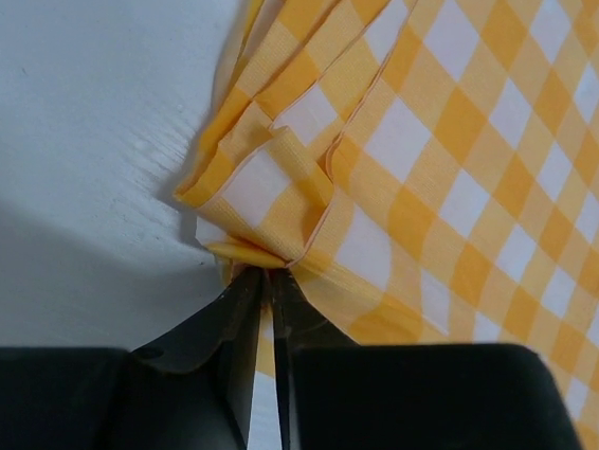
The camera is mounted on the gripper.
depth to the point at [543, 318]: 23.8 cm
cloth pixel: [423, 153]
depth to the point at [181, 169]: 13.5 cm
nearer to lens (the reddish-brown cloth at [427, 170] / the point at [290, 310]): not in this picture
